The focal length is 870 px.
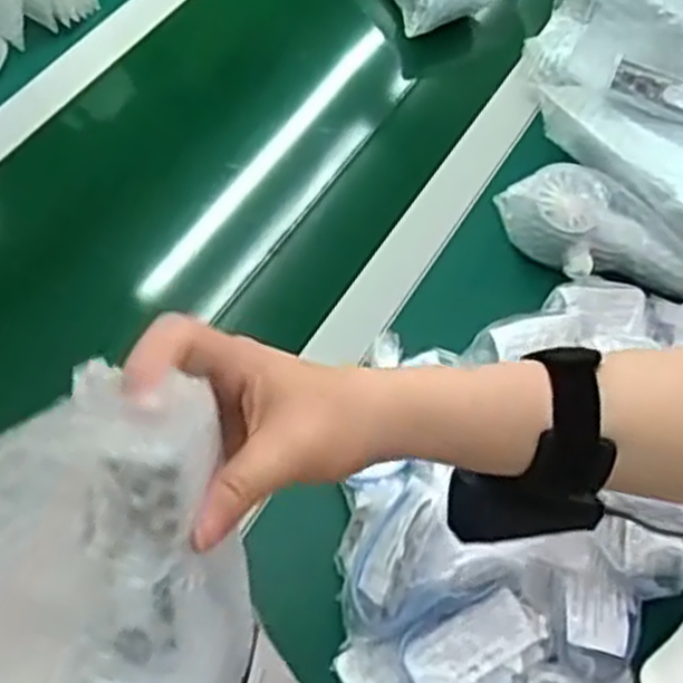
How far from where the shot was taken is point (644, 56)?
2.078 ft

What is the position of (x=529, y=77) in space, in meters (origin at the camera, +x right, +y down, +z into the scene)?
(0.165, -0.231, 0.728)

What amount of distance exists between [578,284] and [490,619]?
0.773ft

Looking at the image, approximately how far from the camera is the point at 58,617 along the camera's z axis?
0.312 metres

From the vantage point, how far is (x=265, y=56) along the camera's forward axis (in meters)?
1.056

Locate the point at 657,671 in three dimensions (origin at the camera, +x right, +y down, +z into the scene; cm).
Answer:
(15.5, 15.7, 45.2)

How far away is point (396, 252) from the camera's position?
0.803m

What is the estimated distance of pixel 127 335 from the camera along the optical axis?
1.126m

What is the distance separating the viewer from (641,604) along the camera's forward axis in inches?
20.59

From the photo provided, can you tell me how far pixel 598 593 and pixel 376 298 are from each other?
0.351 m

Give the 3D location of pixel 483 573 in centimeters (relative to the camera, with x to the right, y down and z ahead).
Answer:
(8.0, 12.5, 51.0)

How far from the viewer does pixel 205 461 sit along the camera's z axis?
11.76 inches

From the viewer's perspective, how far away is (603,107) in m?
0.631

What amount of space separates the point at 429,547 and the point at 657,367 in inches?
7.41

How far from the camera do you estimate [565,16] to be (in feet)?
2.536
